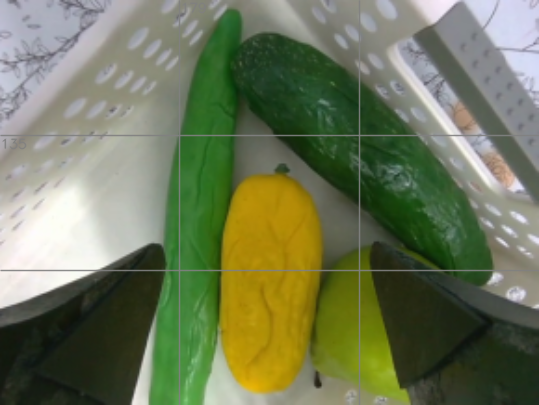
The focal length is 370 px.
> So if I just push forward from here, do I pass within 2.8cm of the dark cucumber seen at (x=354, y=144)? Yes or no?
No.
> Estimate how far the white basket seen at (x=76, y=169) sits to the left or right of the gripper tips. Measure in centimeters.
Compared with the fingertips, the white basket seen at (x=76, y=169) sits off to the side by 9.2cm left.
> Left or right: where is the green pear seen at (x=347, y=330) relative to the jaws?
For alignment with the green pear seen at (x=347, y=330), the direction of travel is right.
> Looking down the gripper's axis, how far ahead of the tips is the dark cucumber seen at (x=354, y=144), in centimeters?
The approach depth from the fingertips to the dark cucumber seen at (x=354, y=144) is about 3.6cm.
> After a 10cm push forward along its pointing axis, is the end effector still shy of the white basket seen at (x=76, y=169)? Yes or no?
No.
